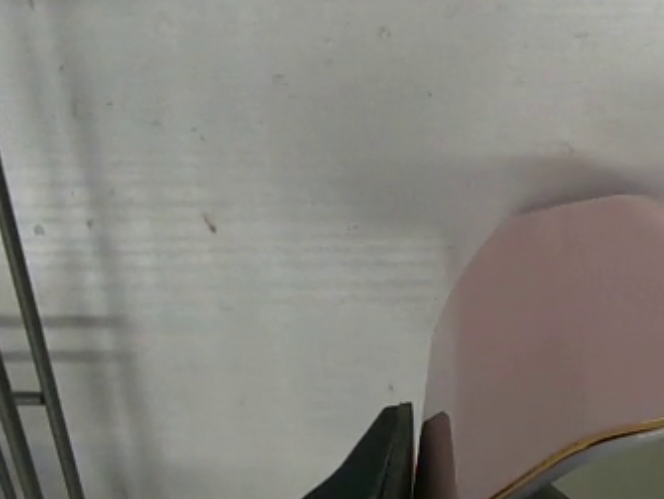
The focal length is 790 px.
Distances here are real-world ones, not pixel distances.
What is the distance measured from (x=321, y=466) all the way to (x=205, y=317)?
0.06 metres

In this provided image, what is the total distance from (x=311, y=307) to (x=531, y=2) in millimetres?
92

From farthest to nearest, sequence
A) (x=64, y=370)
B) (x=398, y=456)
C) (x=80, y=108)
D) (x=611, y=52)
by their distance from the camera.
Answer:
(x=64, y=370), (x=80, y=108), (x=611, y=52), (x=398, y=456)

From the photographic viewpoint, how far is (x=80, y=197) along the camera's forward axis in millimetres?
201

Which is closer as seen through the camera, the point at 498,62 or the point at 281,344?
the point at 498,62

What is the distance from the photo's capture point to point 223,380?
218 mm

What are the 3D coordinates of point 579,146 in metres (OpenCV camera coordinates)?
(0.059, -0.025, 0.181)

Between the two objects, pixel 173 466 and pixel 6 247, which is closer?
pixel 6 247

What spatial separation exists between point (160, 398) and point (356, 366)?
5.6 cm

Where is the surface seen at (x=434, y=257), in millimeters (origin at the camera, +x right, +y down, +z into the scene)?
(26, 2, 196)

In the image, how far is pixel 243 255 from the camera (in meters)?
0.20

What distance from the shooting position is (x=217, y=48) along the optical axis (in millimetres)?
182

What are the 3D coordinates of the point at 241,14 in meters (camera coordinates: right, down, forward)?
(-0.019, -0.051, 0.179)

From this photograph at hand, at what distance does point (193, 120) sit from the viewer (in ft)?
0.62

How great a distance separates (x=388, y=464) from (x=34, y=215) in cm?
13.6

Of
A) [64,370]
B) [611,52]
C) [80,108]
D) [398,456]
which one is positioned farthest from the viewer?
[64,370]

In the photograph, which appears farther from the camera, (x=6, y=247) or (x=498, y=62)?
(x=6, y=247)

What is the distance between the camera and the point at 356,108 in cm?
18.4

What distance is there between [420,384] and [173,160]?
0.09m

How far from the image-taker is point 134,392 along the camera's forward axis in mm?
223

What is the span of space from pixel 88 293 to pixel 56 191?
1.09 inches

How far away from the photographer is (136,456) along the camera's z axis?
232 millimetres

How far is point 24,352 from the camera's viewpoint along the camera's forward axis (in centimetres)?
22.1
